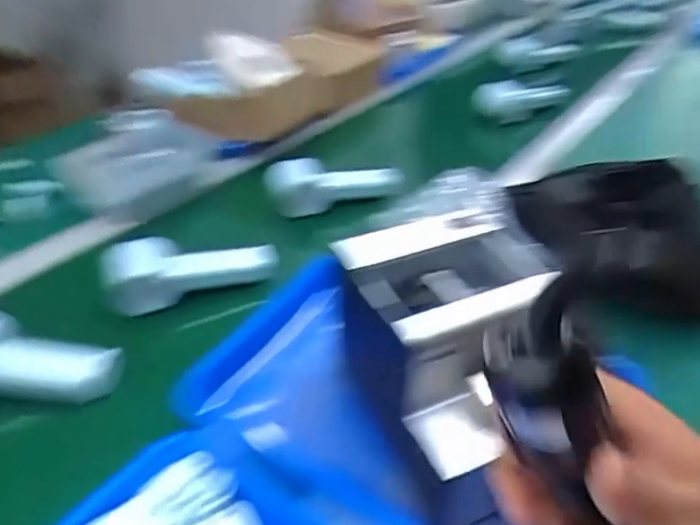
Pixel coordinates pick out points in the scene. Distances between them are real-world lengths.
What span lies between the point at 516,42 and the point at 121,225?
3.539ft

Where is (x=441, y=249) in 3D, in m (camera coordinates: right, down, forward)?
(0.070, -0.010, 0.428)

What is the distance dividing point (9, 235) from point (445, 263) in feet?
1.888

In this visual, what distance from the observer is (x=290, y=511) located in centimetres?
39.0

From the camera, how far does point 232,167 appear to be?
878 millimetres

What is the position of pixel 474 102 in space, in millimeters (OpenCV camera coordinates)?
(232, -298, 1049)

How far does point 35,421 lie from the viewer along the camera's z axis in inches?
21.45

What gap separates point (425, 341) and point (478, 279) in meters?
0.102

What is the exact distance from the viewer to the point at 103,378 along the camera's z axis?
1.644ft

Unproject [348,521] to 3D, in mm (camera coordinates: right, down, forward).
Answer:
(-1, 176, 381)

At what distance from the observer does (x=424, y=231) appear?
0.451 meters

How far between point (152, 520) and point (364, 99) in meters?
0.987

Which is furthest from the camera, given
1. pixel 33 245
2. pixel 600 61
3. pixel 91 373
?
pixel 600 61

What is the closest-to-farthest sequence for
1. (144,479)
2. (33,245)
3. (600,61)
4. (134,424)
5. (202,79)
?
(144,479) → (134,424) → (33,245) → (202,79) → (600,61)

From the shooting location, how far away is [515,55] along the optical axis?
4.526 ft

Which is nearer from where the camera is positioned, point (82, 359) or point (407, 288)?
point (407, 288)

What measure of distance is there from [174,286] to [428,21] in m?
1.424

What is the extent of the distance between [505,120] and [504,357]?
96.6cm

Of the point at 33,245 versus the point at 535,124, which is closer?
the point at 33,245

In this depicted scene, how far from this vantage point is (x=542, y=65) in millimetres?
1369

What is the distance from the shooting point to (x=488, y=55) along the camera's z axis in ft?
4.554

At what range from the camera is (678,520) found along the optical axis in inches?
8.72

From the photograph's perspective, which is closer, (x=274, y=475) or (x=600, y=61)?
(x=274, y=475)
